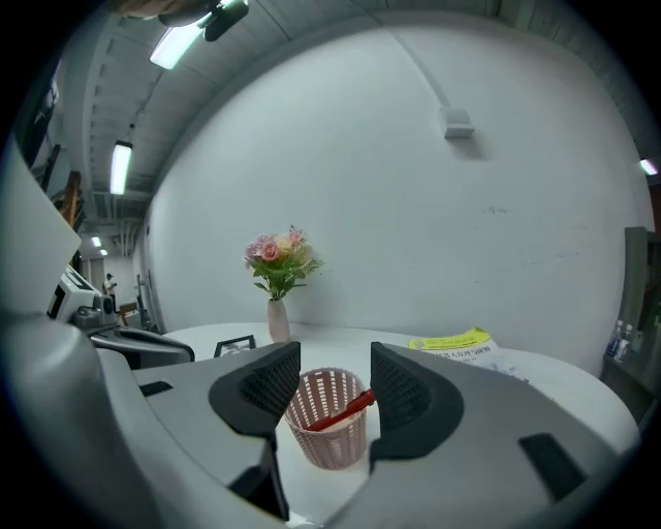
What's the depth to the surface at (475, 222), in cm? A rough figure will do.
33 centimeters
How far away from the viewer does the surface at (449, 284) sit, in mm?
370 millimeters
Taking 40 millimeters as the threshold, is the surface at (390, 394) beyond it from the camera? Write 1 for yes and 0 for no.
1
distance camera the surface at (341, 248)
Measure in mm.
473 millimeters
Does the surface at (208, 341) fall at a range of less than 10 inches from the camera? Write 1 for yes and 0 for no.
0
